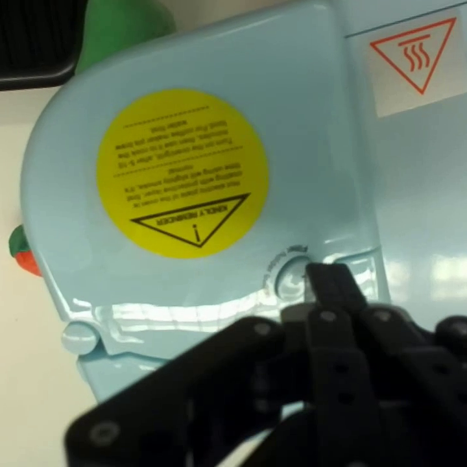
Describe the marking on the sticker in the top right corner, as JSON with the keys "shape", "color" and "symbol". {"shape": "triangle", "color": "red-orange", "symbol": "wavy lines"}
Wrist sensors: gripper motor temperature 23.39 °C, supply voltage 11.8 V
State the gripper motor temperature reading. 23.39 °C
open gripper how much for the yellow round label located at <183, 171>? That'd be about 2.6 inches.
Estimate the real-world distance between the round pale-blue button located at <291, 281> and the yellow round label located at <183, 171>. Approximately 2.4 inches.
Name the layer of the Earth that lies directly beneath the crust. The mantle
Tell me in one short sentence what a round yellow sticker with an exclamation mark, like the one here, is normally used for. It gives the user a reminder or caution about using the product.
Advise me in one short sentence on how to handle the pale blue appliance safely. Let it cool before touching it, since its surface may be hot.
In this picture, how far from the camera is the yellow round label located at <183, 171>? Its depth is about 7.0 inches.
